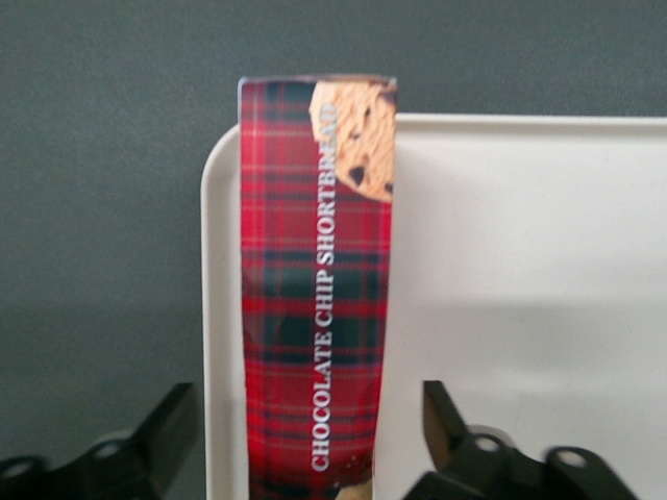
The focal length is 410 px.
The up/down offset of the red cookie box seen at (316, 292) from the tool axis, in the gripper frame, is 0.05 meters up.
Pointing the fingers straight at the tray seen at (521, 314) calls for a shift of 0.10 meters to the right and 0.02 meters up.
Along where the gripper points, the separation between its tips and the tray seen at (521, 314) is 0.03 meters.
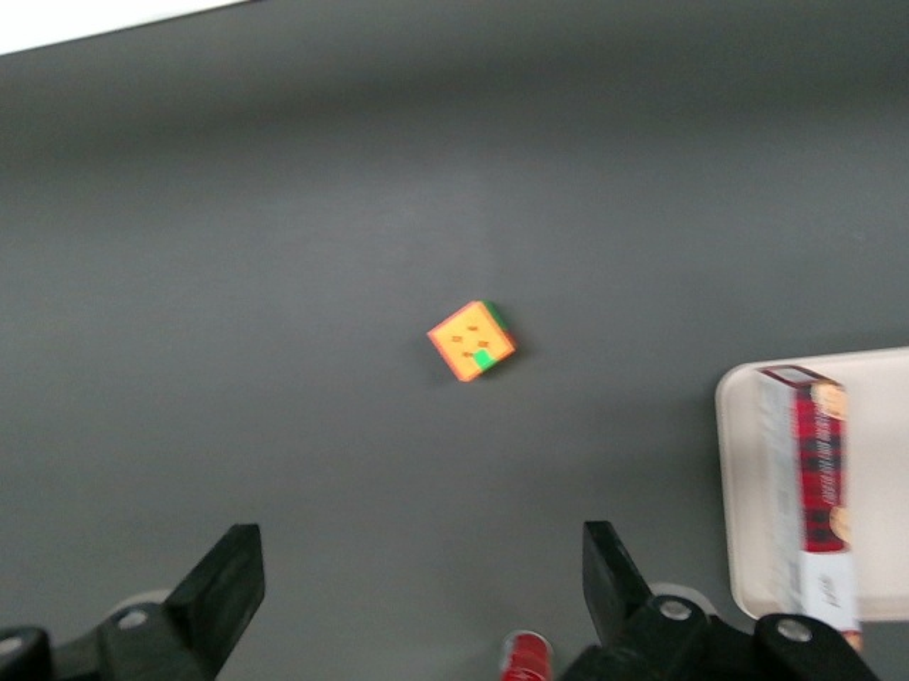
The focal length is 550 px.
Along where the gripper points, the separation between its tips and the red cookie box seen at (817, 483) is 0.28 meters.
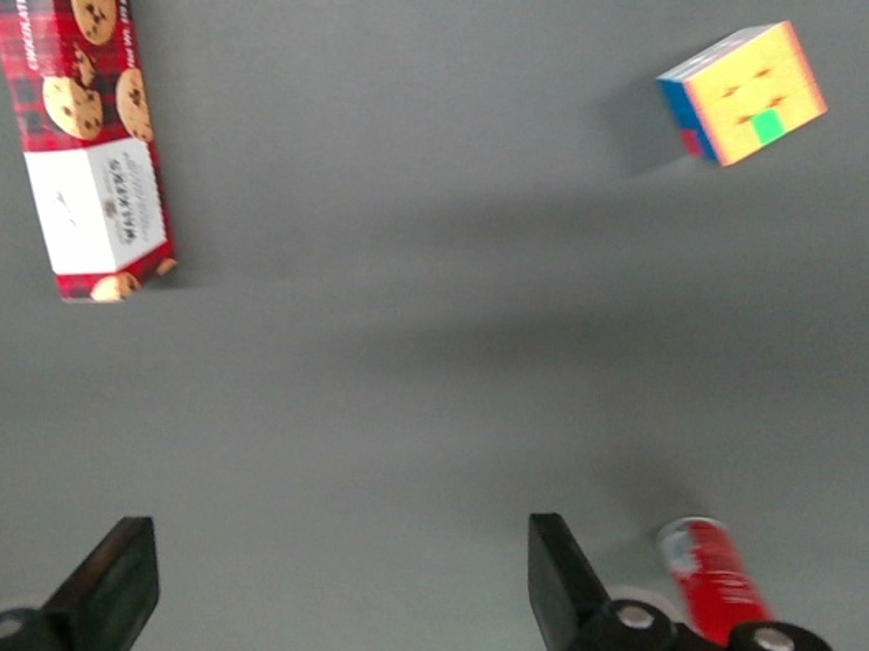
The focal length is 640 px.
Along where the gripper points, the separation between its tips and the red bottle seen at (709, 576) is 0.27 meters.
